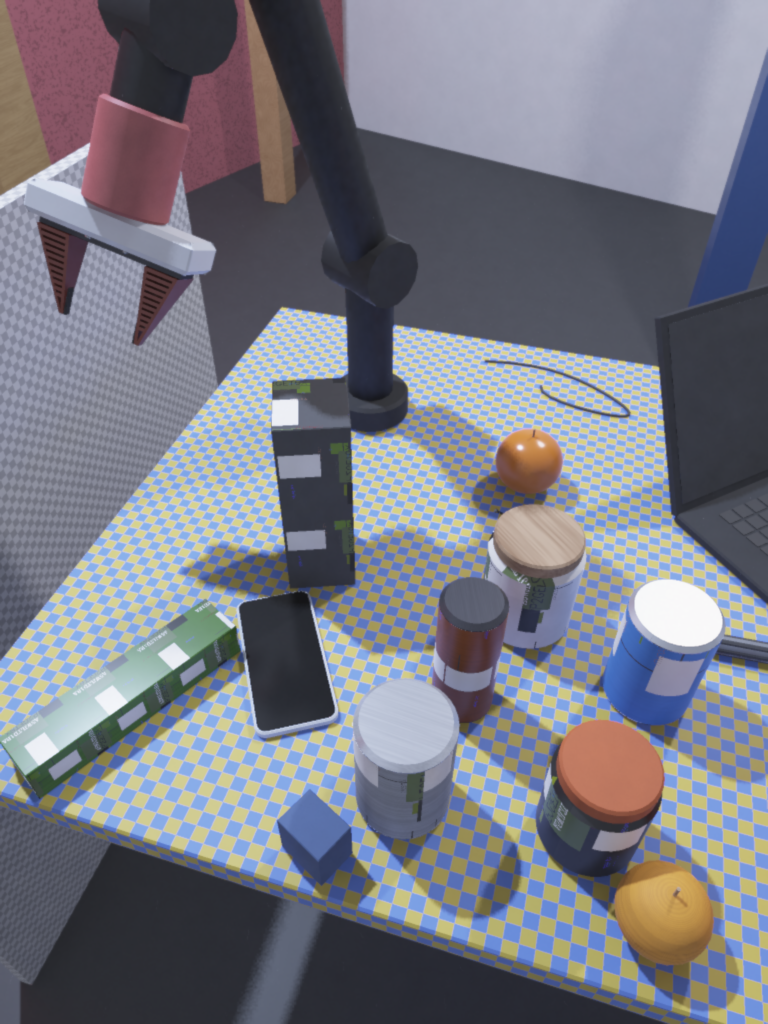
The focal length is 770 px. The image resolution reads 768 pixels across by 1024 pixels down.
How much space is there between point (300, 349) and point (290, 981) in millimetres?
926

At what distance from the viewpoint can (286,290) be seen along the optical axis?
2.673m

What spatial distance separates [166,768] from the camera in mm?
621

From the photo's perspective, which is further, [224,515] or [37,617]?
[224,515]

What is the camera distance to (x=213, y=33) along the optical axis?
1.853 ft

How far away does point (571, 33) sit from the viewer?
3.098 meters

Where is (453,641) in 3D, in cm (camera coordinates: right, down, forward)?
(5.2, 9.8, 57.8)

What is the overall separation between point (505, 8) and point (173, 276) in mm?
3265

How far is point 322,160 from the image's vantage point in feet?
2.324

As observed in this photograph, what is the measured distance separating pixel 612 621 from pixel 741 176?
156.3 cm

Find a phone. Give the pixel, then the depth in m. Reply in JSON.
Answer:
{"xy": [285, 665], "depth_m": 0.684}

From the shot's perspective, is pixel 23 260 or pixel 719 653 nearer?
pixel 719 653

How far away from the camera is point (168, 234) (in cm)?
60.7

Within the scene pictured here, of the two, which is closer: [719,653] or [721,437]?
[719,653]

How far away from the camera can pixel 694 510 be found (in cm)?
82.7

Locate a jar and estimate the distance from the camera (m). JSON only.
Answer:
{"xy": [536, 571], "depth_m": 0.636}

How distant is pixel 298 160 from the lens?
3.586 metres

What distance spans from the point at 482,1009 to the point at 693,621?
827 mm

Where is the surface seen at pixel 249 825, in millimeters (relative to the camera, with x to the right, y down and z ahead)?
(-103, 240, 588)
